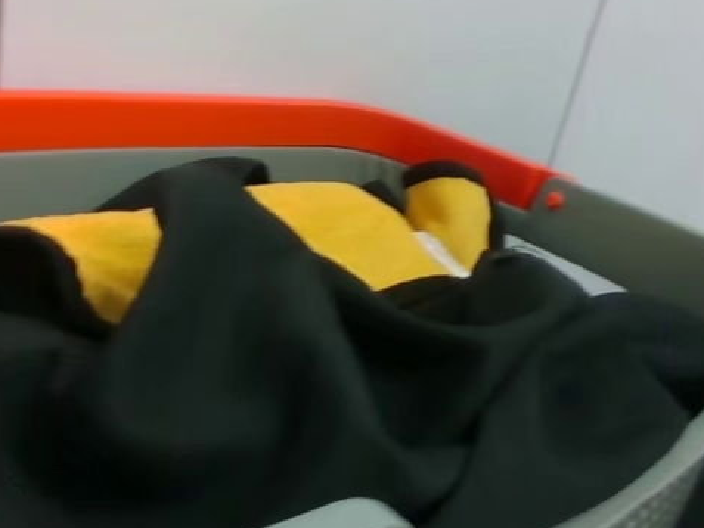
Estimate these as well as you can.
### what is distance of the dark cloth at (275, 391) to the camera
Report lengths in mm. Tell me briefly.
Along the camera's viewing axis, the dark cloth at (275, 391) is 196 mm out.

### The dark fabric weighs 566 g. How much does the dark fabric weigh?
566 g

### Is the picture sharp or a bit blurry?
It is a bit blurry, with soft detail throughout.

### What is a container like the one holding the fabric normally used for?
Holding or storing things

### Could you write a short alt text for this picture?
Black and yellow fabric lies bunched up inside a grey container with an orange-red rim.

